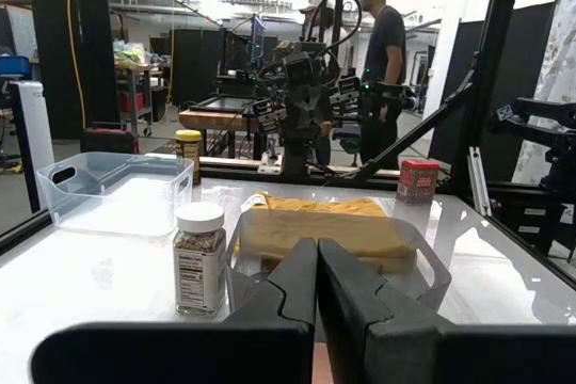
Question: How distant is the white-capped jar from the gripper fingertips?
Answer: ~225mm.

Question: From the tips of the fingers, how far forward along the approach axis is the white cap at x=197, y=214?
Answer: ~195mm.

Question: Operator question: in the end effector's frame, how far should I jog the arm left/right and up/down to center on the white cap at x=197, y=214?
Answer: 93mm left and 70mm down.

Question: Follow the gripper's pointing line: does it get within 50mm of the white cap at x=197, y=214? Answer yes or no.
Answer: No.

